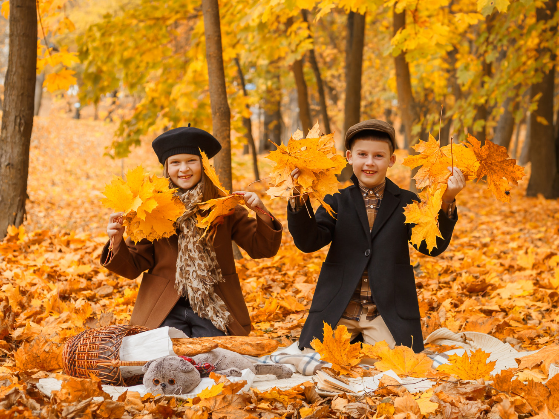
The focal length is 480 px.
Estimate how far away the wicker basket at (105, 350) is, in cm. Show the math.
Edges: (64, 370), (148, 329)
Physical size ≈ 43.1 cm
Size in pixels = sqrt((148 - 64)^2 + (370 - 329)^2) = 93 px
Distance = focal length * physical size / size in pixels = 480 * 43.1 / 93 = 222.5 cm
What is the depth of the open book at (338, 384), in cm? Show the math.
Edges: (316, 372), (364, 392)
Physical size ≈ 23.4 cm
Size in pixels = sqrt((364 - 316)^2 + (392 - 372)^2) = 52 px
Distance = focal length * physical size / size in pixels = 480 * 23.4 / 52 = 216.0 cm
